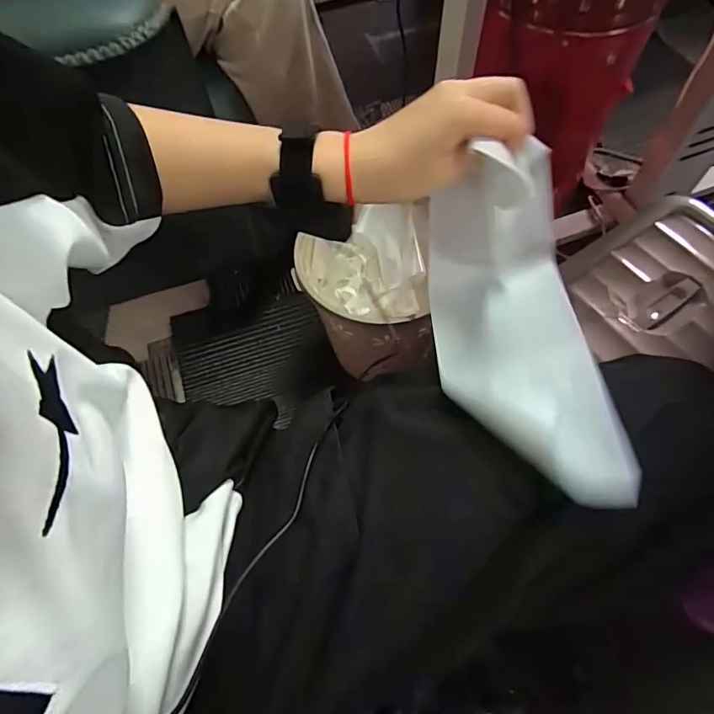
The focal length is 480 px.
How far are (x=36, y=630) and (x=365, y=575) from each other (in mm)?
206

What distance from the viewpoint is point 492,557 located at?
310mm

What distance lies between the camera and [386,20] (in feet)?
5.114

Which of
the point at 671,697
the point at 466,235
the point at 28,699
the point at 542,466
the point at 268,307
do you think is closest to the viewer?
the point at 28,699

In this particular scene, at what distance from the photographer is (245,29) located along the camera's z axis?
64.9 cm

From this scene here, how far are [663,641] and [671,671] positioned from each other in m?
0.038

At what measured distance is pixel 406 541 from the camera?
0.322 meters

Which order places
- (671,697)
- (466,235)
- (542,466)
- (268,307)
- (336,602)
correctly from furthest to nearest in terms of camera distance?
(268,307) → (671,697) → (466,235) → (336,602) → (542,466)

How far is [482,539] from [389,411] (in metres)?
0.106

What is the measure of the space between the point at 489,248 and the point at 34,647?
13.65 inches

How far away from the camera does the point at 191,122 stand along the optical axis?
0.321 meters

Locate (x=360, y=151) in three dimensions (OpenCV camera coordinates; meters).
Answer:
(0.003, -0.138, 0.321)

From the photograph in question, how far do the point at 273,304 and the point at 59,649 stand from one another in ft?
2.789

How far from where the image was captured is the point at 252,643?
0.311 metres

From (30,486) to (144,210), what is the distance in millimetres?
216

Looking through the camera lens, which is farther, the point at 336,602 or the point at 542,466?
the point at 336,602

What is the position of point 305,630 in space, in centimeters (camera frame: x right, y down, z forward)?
(-3.5, 18.5, 32.4)

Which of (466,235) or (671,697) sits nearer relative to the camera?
(466,235)

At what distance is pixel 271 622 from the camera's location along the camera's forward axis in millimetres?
316

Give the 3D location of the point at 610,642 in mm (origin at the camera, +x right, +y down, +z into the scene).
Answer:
(369, 416, 697)

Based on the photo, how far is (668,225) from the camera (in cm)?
77.4

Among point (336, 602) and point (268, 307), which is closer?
point (336, 602)

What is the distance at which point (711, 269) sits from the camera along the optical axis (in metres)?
0.739
